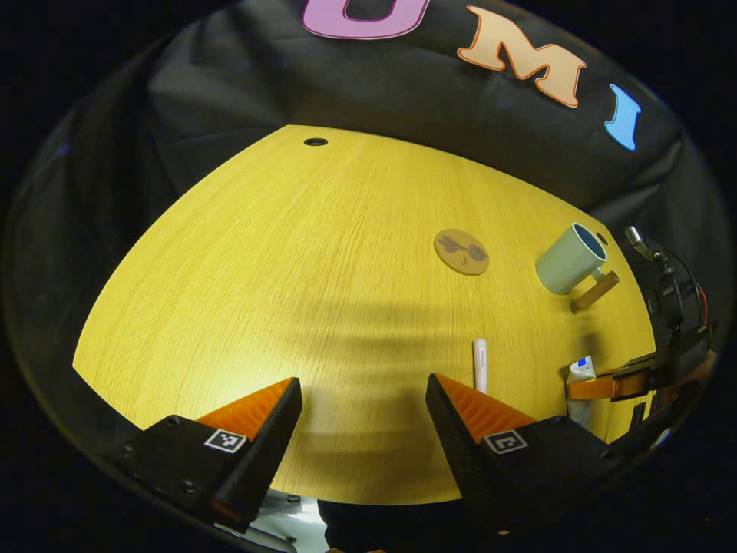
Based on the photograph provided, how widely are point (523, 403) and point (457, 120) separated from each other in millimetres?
699

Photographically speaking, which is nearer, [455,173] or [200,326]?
[200,326]

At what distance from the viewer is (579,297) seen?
303 mm

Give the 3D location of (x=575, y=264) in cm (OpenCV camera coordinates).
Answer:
(28.0, -2.1, 24.5)

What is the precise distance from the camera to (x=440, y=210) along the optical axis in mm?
368

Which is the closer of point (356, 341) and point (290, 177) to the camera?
point (356, 341)

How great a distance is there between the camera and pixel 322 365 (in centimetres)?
19.3

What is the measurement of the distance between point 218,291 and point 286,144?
43.8 centimetres

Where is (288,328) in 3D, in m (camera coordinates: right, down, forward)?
(-0.072, 0.053, 0.208)

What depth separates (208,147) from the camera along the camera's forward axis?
1.730 feet

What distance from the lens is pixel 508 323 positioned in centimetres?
24.8

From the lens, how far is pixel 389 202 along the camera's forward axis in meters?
0.36

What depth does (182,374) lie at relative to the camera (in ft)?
0.52

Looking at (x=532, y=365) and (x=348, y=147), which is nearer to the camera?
(x=532, y=365)

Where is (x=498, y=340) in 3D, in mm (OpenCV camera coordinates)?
(142, 78, 233)

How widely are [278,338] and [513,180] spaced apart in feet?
2.38

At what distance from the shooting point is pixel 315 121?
56.9 cm

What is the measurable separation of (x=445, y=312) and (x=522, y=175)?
0.63 metres

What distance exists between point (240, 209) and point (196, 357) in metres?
0.23

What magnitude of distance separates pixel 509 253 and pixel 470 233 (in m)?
0.07

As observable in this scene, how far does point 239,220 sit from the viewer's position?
0.943 ft

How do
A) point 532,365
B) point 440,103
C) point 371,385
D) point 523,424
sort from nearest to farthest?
1. point 523,424
2. point 371,385
3. point 532,365
4. point 440,103

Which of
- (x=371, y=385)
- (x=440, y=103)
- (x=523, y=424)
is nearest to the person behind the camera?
(x=523, y=424)
